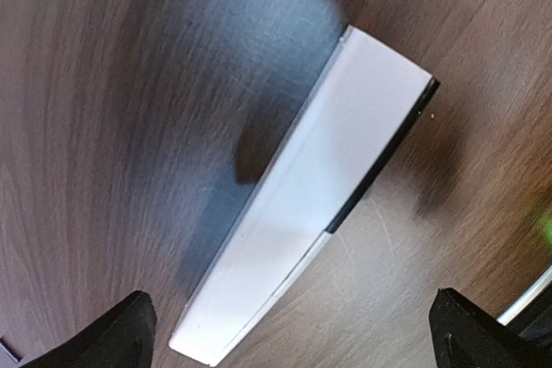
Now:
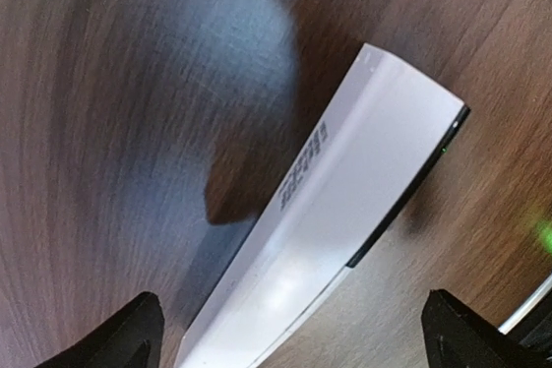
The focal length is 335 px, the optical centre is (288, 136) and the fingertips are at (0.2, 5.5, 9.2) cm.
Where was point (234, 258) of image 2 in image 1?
[232, 227]
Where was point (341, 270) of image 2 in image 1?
[321, 235]
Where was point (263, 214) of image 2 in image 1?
[257, 183]
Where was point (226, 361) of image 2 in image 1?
[218, 325]
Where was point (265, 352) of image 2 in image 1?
[253, 317]
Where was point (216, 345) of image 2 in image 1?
[209, 308]
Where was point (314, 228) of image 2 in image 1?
[294, 189]
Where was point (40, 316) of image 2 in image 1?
[56, 285]
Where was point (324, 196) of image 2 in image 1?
[301, 158]
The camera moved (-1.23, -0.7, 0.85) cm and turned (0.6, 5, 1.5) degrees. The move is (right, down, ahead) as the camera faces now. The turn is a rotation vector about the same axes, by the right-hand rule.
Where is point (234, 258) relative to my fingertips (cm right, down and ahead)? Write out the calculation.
Same point in image 1: (232, 227)
Lens distortion: small
Without the rotation = (232, 227) rotated by (-0.6, -5, -1.5) degrees = (204, 234)
Disparity in x = 204 − 234 = -30 px
Pixels from centre = 204 − 288 = -84 px
Depth = (focal length × move right − pixels from centre × move ahead) / disparity = (335 × (-1.23) − (-84) × 0.85) / (-30) = (-412.05 − (-71.4)) / (-30) = -340.65 / (-30) = 11.4 cm
Right of the camera ≈ -1.9 cm
Down from the camera ≈ 4.4 cm
Offset = (right, down, depth) − fingertips = (-1.9, 4.4, 11.4) − (0.2, 5.5, 9.2) = (-2.1, -1.1, 2.2) cm
Is that point where the fingertips would close? no
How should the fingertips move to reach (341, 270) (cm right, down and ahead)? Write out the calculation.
Same point in image 1: (321, 235)
Lens distortion: small
Without the rotation = (321, 235) rotated by (-0.6, -5, -1.5) degrees = (294, 238)
Disparity in x = 294 − 341 = -47 px
Pixels from centre = 294 − 288 = 6 px
Depth = (focal length × move right − pixels from centre × move ahead) / disparity = (335 × (-1.23) − 6 × 0.85) / (-47) = (-412.05 − 5.1) / (-47) = -417.15 / (-47) = 8.9 cm
Right of the camera ≈ 1.5 cm
Down from the camera ≈ 3.8 cm
Offset = (right, down, depth) − fingertips = (1.5, 3.8, 8.9) − (0.2, 5.5, 9.2) = (1.3, -1.7, -0.3) cm
Is that point where the fingertips would close? maybe
